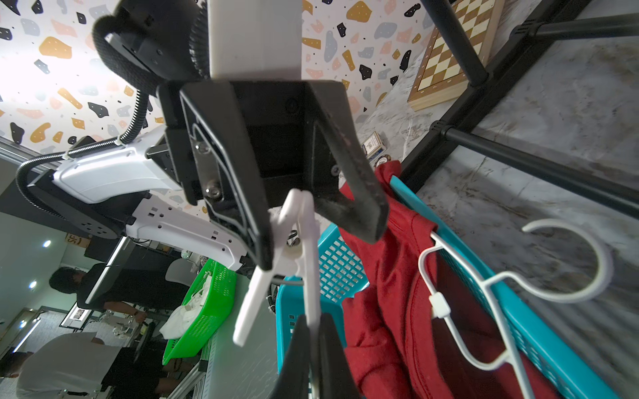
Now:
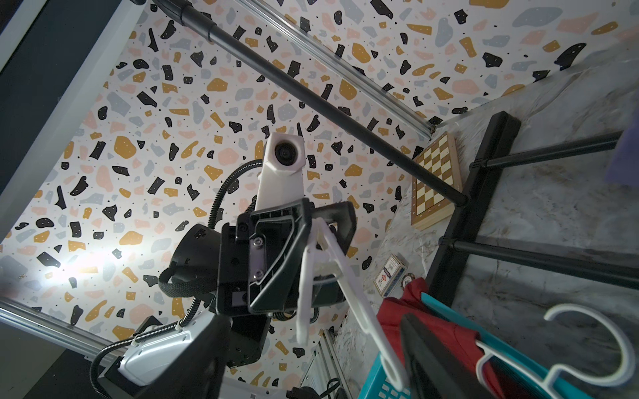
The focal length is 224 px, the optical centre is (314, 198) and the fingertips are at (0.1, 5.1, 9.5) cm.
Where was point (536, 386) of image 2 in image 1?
[474, 282]
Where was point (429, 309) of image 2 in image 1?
[394, 193]
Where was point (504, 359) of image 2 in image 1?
[452, 254]
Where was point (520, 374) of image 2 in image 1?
[462, 269]
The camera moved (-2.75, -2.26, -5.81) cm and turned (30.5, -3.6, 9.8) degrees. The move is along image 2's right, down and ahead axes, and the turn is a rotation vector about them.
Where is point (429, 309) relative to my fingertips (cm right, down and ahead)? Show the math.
In image 1: (394, 193)
Lens distortion: small
With the camera's turn undone = (394, 193) rotated by (-30.5, 3.6, -9.8) degrees = (431, 306)
Parallax in y = 306 − 309 = -3 px, too small to triangulate
Depth by eye ≈ 29.9 cm
Right of the camera ≈ 15.3 cm
Down from the camera ≈ 13.9 cm
Offset = (right, down, depth) − fingertips = (15.3, 13.9, 29.9) − (0.1, 5.1, 9.5) = (15.2, 8.8, 20.4) cm
Between the fingers? no
